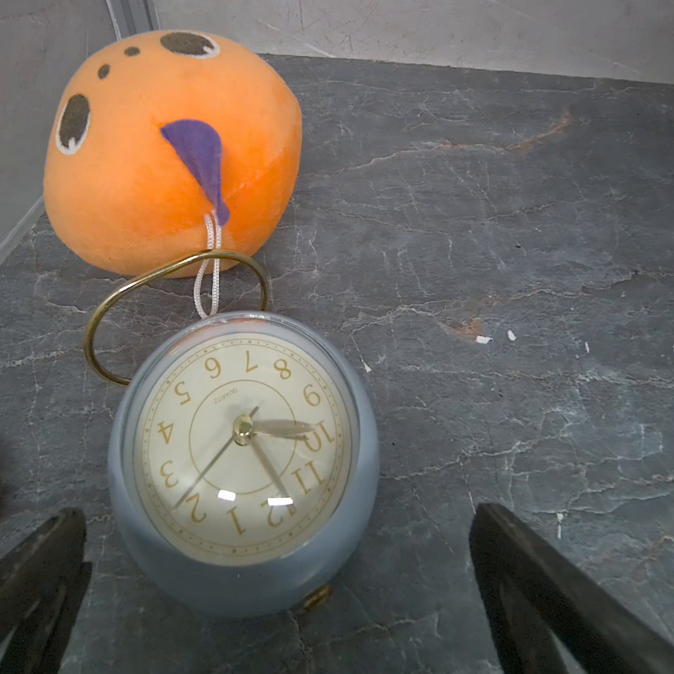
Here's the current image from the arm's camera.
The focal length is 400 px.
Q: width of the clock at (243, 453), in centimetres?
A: ~7.8 cm
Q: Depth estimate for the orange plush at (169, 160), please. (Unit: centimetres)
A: ~14.4 cm
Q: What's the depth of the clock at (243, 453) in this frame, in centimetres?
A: ~11.7 cm
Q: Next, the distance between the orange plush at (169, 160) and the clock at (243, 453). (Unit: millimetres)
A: ~99 mm
